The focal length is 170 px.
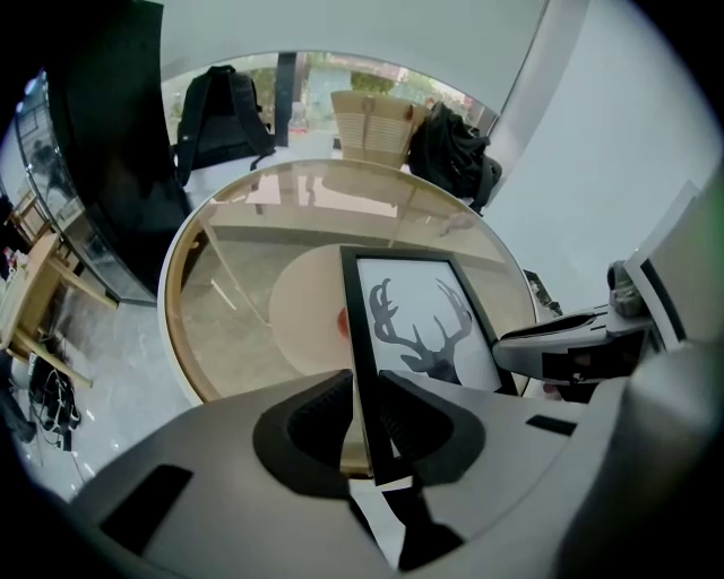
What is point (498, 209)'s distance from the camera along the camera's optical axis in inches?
24.37

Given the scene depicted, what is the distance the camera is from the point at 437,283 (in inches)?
6.31

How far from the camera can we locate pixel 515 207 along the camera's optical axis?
60.1cm

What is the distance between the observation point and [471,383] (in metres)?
0.124

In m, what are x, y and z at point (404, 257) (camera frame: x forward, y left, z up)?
(0.167, -0.040, 0.031)

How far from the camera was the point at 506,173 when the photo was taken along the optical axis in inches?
19.69

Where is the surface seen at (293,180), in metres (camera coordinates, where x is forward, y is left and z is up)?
(0.347, 0.166, 0.255)

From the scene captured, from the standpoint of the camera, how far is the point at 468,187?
522 mm

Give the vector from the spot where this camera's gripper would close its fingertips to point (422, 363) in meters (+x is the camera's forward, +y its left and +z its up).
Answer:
(0.015, -0.038, -0.006)

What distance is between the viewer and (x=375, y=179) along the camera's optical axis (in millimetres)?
422

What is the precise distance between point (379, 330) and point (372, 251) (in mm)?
75

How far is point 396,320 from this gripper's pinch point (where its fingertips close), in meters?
0.042

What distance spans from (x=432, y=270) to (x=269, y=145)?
701 millimetres

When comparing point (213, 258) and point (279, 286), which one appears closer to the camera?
point (279, 286)

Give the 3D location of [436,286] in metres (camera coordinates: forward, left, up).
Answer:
(0.158, -0.070, 0.001)

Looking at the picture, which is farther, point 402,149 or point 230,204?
point 402,149

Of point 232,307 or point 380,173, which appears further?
point 232,307

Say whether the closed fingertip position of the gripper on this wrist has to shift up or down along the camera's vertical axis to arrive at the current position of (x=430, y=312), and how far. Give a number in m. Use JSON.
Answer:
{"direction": "up", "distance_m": 0.032}

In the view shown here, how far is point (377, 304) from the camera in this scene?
138 mm

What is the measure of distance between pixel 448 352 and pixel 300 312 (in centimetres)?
33.0

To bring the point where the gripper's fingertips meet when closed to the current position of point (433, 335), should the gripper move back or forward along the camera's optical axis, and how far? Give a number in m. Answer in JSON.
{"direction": "forward", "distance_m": 0.027}

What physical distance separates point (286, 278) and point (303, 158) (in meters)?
0.303

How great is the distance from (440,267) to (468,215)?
1.053ft

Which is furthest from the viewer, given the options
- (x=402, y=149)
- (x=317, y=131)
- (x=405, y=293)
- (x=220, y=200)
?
(x=402, y=149)

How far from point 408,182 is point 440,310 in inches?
16.79

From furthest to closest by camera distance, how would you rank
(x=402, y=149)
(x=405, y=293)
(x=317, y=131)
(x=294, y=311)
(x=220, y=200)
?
(x=402, y=149) > (x=317, y=131) > (x=294, y=311) > (x=220, y=200) > (x=405, y=293)

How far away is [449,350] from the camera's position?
134 millimetres
